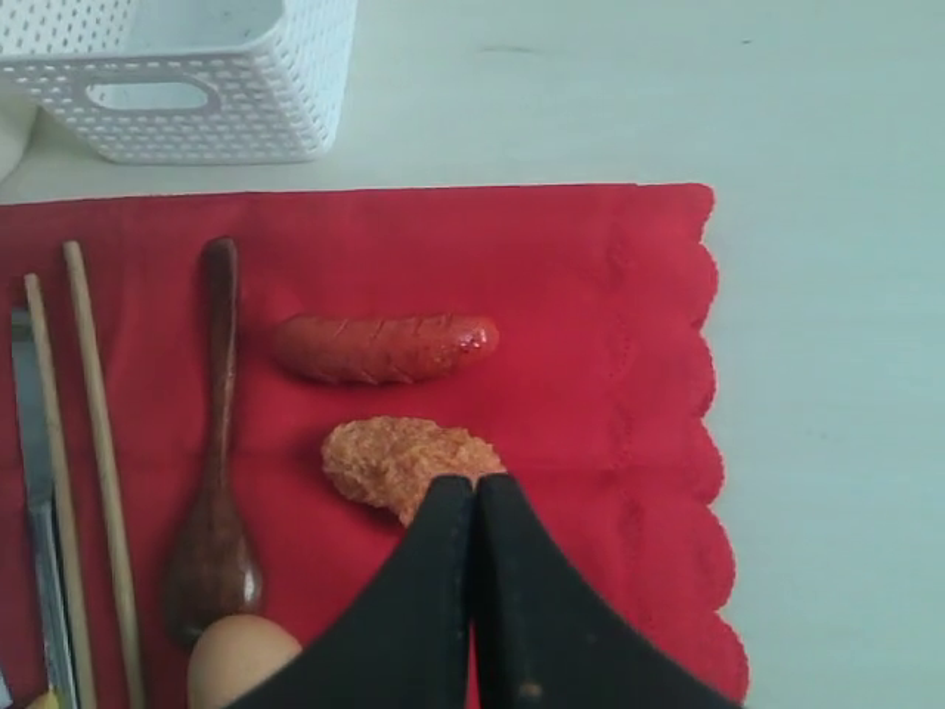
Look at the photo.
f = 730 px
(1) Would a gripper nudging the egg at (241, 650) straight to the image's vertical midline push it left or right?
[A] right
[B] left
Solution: [A] right
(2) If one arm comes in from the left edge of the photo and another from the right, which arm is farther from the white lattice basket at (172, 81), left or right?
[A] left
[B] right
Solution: [B] right
